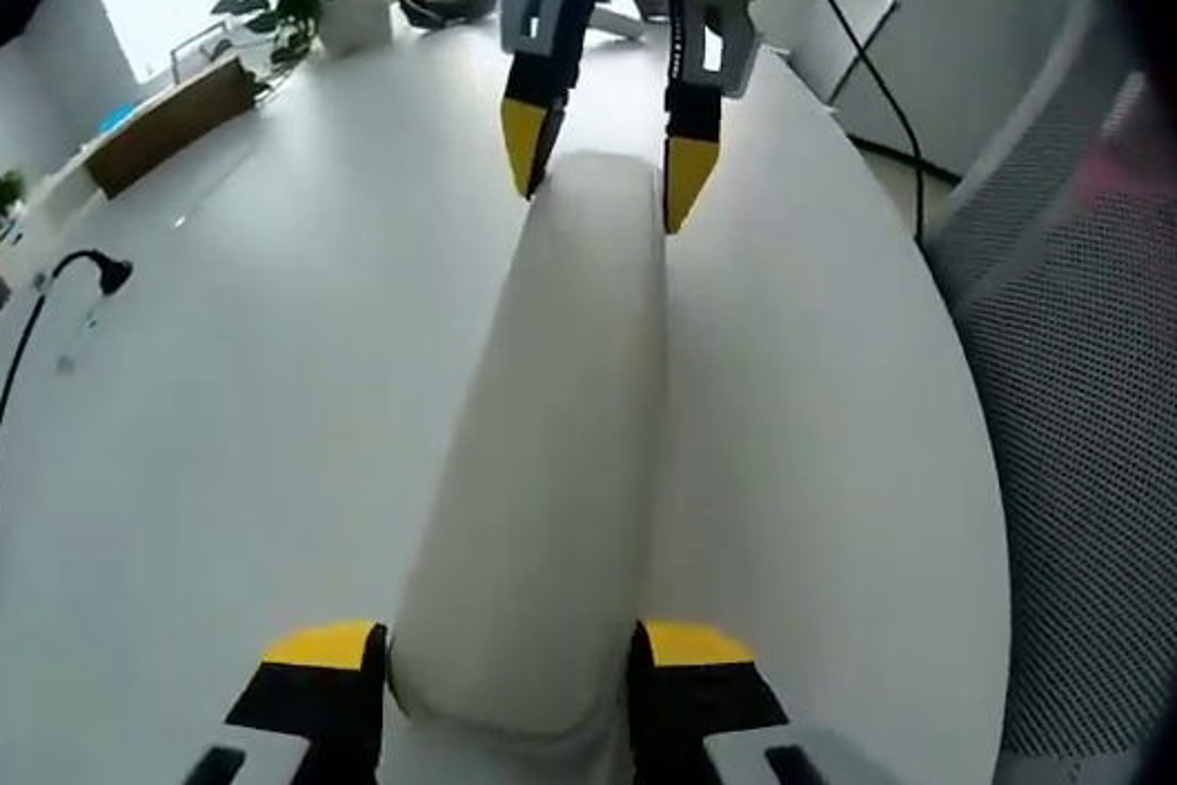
narrower than 30 millimeters, the long cream-white cutlery case? Answer yes or no. Answer: No.
Give the depth of the wooden box relative to the camera. (Unit: mm) Answer: 471
From where this photo was taken, how far away is the white table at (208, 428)? (Unit: mm) Answer: 185
Depth to the long cream-white cutlery case, please. (Unit: mm) Answer: 119
